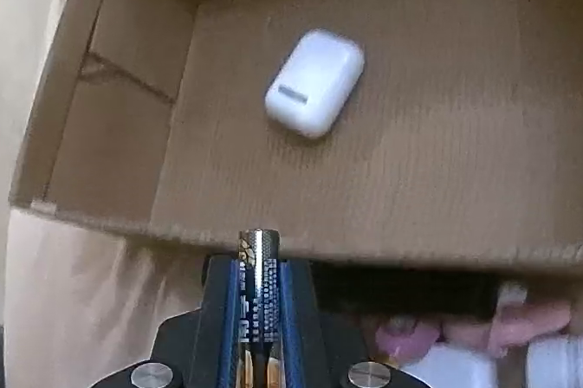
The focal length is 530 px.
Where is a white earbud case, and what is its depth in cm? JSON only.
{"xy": [315, 83], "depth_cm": 27.0}
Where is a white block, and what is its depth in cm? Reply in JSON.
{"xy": [454, 384], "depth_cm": 18.3}
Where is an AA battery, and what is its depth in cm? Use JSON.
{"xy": [259, 318], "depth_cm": 10.6}
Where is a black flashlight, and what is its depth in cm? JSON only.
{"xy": [402, 292], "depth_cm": 19.1}
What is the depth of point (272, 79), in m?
0.314
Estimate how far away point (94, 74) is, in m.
0.299
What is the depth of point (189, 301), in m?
0.291
